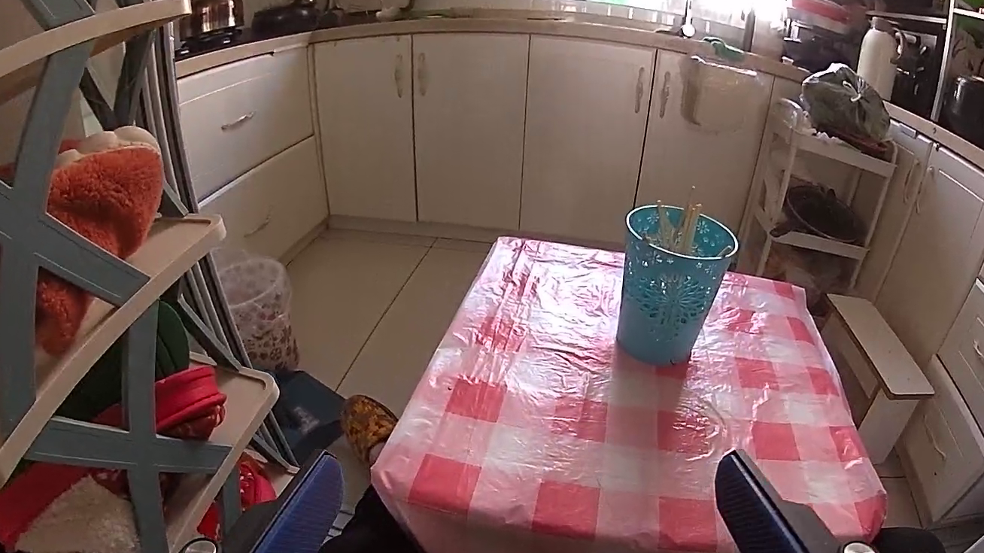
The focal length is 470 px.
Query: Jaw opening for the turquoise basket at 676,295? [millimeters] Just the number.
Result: 111
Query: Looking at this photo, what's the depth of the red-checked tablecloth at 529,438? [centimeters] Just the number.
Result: 44.6
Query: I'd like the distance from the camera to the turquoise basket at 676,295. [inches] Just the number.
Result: 18.8
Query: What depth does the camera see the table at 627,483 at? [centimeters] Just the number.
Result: 40.8
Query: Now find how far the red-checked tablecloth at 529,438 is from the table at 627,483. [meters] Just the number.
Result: 0.105
